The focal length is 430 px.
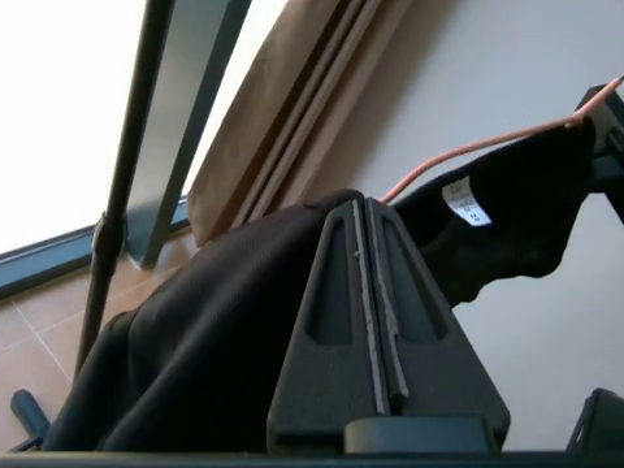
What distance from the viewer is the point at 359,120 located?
1.295 metres

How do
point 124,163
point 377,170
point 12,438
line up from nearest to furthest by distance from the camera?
point 124,163, point 12,438, point 377,170

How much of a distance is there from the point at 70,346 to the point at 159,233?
395mm

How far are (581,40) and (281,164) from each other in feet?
2.644

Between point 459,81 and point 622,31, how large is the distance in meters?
0.361

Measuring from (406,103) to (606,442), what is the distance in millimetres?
959

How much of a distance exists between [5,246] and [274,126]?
82.8 cm

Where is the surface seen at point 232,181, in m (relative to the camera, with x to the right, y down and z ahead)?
(-0.240, -0.160, 1.280)

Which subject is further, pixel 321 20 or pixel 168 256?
pixel 168 256

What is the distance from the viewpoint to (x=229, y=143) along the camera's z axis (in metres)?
1.223

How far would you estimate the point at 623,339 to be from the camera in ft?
3.437

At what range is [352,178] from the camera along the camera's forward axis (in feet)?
4.523

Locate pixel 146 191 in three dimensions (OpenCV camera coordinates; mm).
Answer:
(-481, -124, 1242)

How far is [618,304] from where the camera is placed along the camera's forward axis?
1030mm

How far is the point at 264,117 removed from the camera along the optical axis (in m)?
1.138

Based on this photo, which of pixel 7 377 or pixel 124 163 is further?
pixel 7 377

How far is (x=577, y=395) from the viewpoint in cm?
115.9

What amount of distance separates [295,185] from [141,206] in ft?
1.538

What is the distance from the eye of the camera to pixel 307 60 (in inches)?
41.71

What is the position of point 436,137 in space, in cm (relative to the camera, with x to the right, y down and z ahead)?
(35.4, -27.7, 118.0)

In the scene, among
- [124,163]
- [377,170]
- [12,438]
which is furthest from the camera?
[377,170]

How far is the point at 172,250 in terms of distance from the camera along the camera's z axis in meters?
1.524

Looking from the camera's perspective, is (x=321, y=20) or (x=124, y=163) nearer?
(x=124, y=163)
